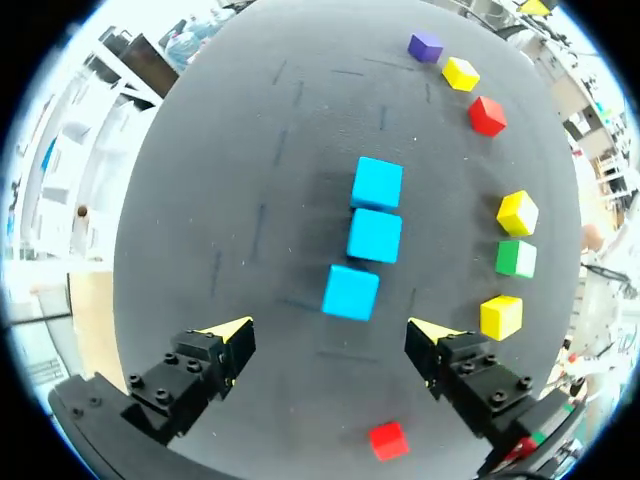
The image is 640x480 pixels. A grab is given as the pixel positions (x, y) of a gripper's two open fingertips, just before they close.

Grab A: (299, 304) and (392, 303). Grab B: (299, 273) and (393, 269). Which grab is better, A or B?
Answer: A

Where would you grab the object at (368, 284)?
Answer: [[312, 281], [384, 295]]

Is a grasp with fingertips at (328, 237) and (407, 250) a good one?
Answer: Yes

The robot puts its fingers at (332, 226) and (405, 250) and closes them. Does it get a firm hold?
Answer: Yes

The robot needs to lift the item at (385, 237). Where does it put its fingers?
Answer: [[333, 231], [404, 245]]

